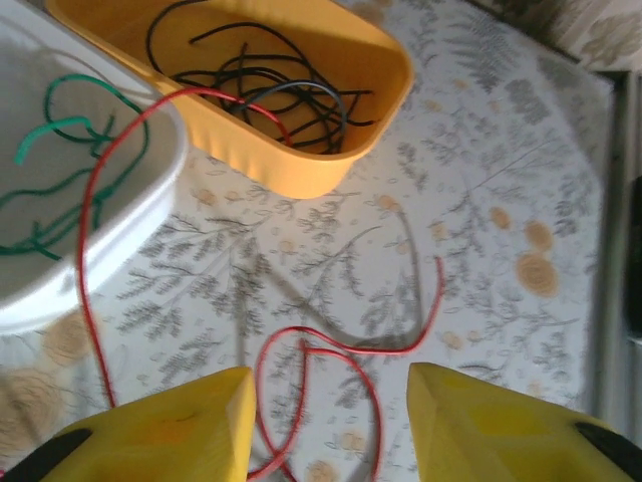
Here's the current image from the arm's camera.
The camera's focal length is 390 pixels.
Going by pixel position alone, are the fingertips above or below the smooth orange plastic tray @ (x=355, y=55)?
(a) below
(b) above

a

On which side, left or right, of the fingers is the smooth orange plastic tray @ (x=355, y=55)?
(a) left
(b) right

b

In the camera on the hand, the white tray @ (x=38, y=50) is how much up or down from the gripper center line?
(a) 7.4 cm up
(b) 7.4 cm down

a

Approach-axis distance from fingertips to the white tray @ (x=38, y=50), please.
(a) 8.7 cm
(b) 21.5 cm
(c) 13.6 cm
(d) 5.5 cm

b

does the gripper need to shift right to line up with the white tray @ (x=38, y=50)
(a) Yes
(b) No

b

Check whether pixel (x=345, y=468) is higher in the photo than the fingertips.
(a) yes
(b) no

b

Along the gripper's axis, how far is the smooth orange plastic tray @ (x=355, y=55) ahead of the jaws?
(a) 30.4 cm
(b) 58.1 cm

a

